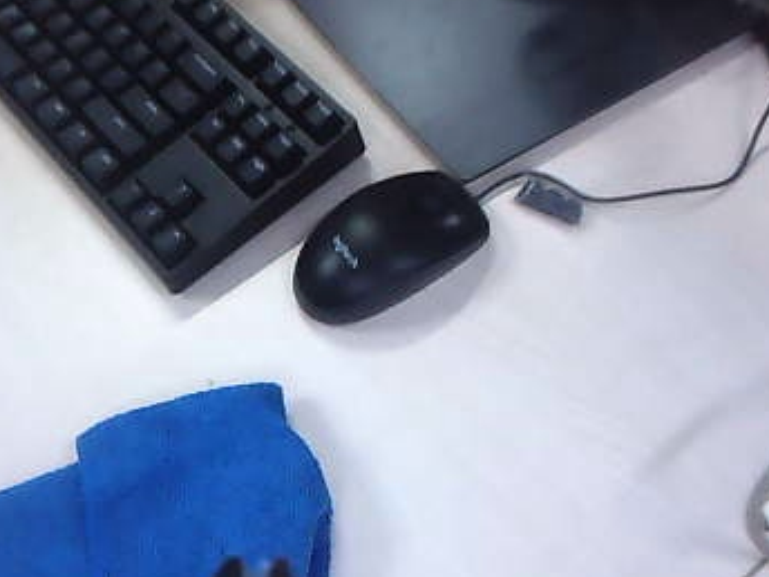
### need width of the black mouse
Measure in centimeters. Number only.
6.1

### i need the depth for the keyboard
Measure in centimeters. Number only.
57.2

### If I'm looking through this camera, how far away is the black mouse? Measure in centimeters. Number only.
52.9

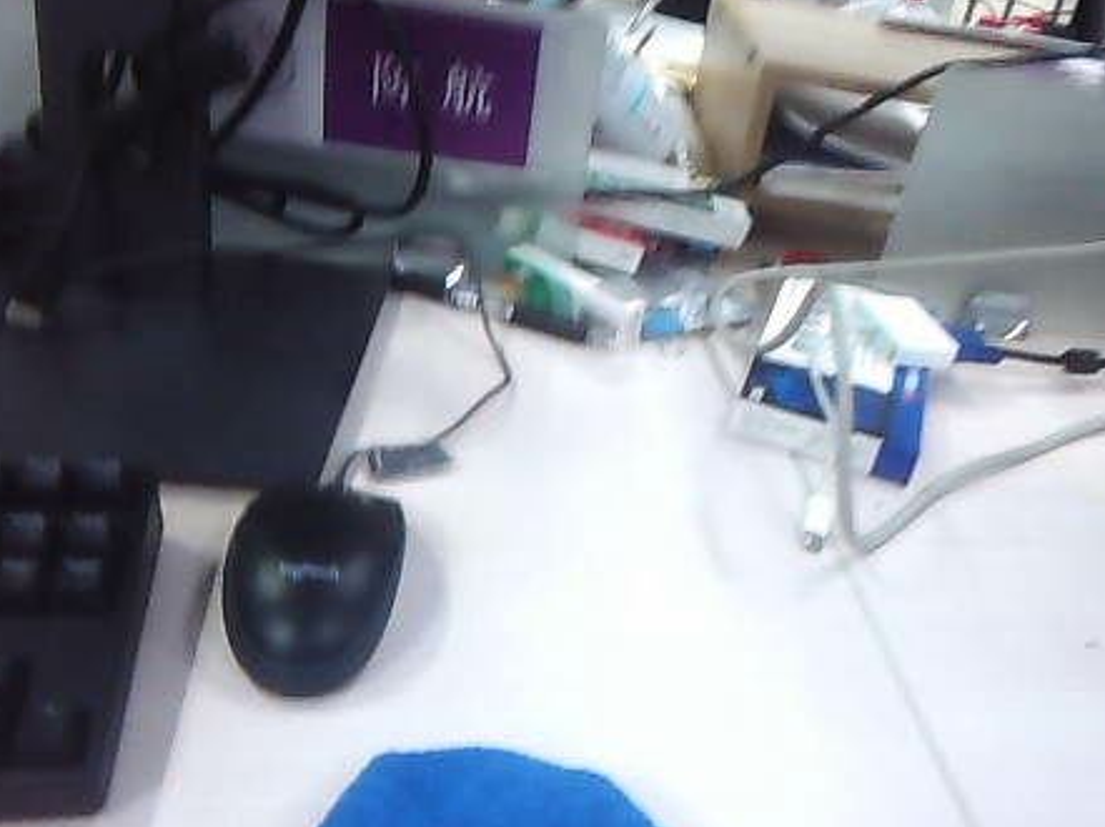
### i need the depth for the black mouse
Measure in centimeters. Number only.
40.6

